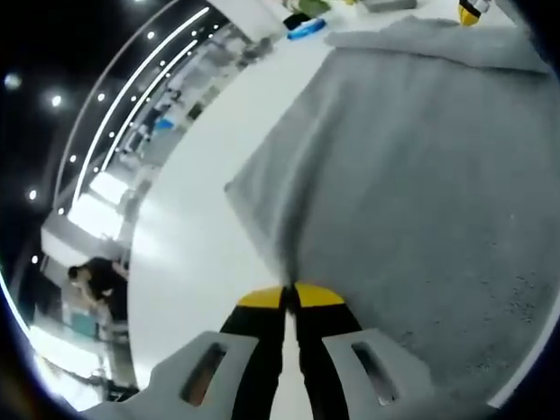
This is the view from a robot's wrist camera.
Let me know the depth of the point at (148, 205). A rough figure will do.
Answer: Measured from the camera, the point at (148, 205) is 28 inches away.
Let me know the depth of the point at (124, 249). A rough figure will do.
Answer: Measured from the camera, the point at (124, 249) is 57 inches away.
Let me know the depth of the point at (336, 222). A rough figure will do.
Answer: Measured from the camera, the point at (336, 222) is 5 inches away.
